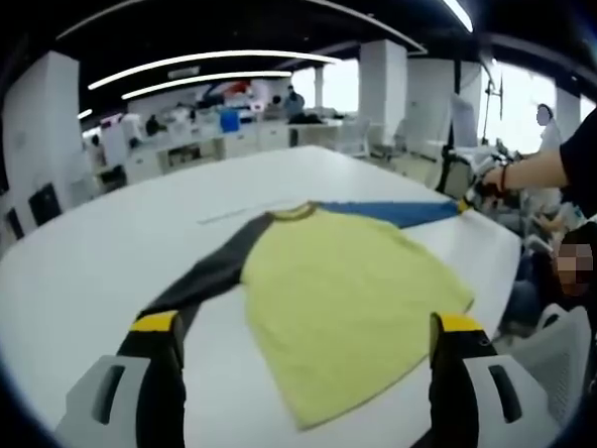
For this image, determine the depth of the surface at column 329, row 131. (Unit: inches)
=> I'd estimate 109.9 in.
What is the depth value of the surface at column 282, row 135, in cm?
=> That's 243.9 cm.
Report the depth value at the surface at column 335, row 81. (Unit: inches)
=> The surface at column 335, row 81 sits about 192.4 in away.
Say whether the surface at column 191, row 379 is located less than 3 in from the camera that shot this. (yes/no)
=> No
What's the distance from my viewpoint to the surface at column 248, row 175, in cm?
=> I'd estimate 78.5 cm.
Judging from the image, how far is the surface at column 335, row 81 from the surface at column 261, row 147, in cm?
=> The distance is about 420.1 cm.
